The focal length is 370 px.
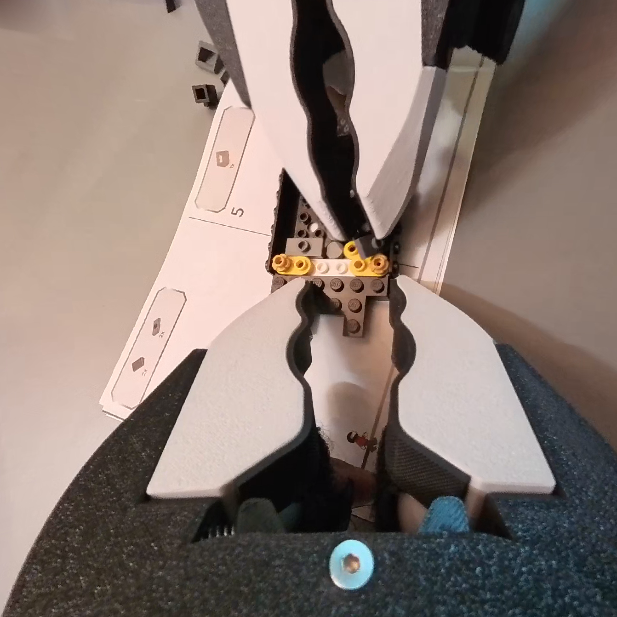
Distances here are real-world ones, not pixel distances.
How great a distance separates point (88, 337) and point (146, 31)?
0.648 feet

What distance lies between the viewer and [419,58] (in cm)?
9.6

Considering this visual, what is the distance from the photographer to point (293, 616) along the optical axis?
0.150 feet

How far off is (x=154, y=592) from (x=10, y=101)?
1.078 ft

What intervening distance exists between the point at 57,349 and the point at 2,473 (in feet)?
0.187

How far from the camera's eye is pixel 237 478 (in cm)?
6.7

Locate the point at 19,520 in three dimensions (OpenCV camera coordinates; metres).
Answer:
(-0.120, 0.089, 0.174)

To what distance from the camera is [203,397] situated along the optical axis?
0.084 metres

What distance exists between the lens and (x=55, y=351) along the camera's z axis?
0.195m

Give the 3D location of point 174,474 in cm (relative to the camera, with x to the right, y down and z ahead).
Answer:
(-2.3, 2.9, 6.9)

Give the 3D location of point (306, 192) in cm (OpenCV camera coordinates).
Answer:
(0.1, -4.3, 13.6)

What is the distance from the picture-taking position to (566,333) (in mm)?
120

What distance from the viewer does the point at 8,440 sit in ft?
0.619

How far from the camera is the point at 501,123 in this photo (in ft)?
0.492

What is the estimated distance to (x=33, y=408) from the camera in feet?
0.621

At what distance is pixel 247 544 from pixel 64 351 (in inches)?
6.91

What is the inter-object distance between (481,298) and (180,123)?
18.5 cm

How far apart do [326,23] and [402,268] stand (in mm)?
88
